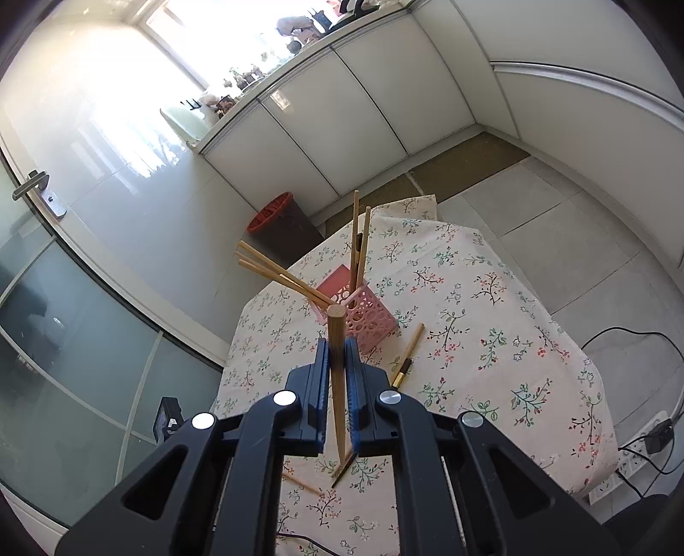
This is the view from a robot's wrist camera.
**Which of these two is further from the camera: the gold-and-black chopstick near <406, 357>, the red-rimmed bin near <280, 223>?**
the red-rimmed bin

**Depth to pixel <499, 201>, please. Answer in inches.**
28.2 inches

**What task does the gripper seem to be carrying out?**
Sorting chopsticks into a holder

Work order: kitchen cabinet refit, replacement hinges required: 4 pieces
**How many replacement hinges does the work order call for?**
4 pieces

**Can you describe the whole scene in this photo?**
A dark two-fingered gripper reaches over a table covered with a white floral cloth, holding a wooden stick above it. A pink perforated holder with several sticks in it stands on the cloth, and more sticks lie nearby. Around the table are white cabinets, a grey tiled floor, a dark bin with a red rim and a frosted glass door.

